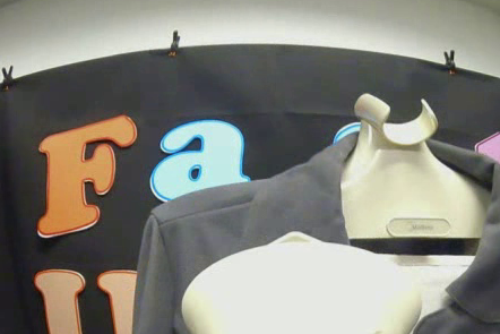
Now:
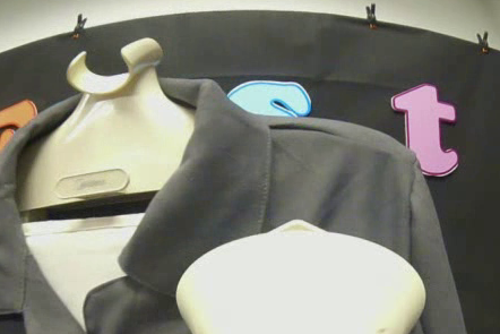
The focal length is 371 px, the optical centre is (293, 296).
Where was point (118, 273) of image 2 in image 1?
[448, 302]
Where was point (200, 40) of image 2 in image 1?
[303, 75]
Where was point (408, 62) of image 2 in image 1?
[483, 108]
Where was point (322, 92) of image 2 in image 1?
hidden
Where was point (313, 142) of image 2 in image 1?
out of view
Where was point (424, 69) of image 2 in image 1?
[495, 115]
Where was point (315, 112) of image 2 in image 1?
hidden
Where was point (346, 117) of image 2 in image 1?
hidden
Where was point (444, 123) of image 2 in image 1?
out of view
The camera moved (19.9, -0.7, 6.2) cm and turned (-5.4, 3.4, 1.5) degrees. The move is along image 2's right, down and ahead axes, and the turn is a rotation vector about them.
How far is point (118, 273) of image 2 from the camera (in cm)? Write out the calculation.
In image 1: (448, 302)
Lens distortion: too large to triangulate
Depth ~ 20.1 cm
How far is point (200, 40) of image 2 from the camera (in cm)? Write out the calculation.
In image 1: (303, 75)
Lens distortion: too large to triangulate
Depth ~ 70.6 cm
